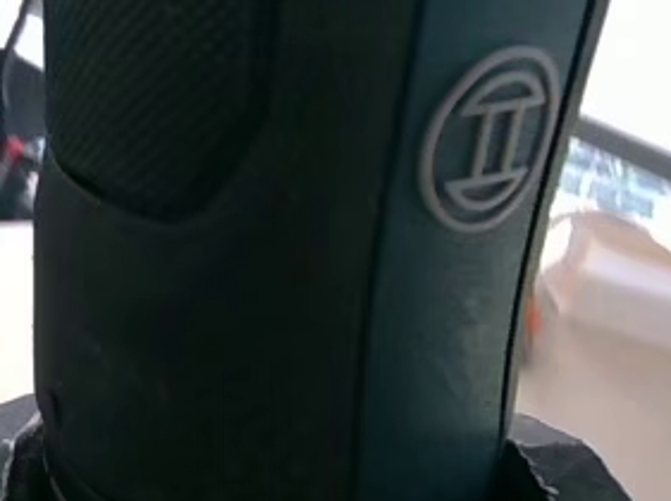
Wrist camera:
1. Depth of the spot at pixel (328, 132) from the viewer?
57 millimetres
2. The spot at pixel (134, 497) and the spot at pixel (235, 421): distance?
11 millimetres
3. What depth would a depth sensor at the camera report for the spot at pixel (94, 63)?
60 millimetres
